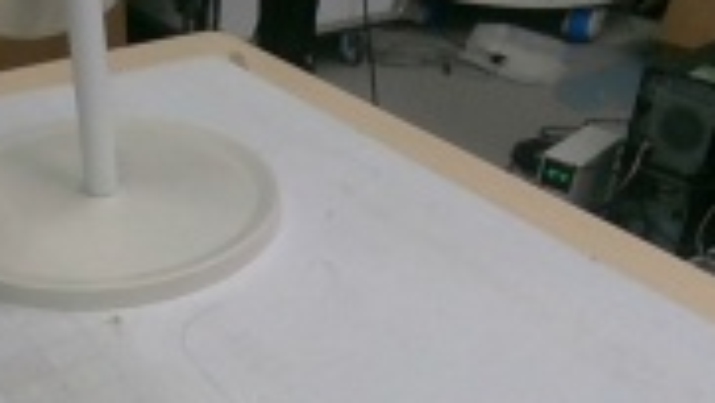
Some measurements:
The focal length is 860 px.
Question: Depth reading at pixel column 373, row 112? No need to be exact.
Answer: 0.7 metres

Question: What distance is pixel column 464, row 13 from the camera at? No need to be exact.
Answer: 3.0 metres

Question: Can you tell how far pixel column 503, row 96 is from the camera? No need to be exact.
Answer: 2.5 metres

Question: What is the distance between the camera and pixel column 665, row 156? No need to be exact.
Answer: 1.7 metres

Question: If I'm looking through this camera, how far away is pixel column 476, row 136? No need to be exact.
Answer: 2.3 metres

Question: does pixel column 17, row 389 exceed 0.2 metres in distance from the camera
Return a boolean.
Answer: true

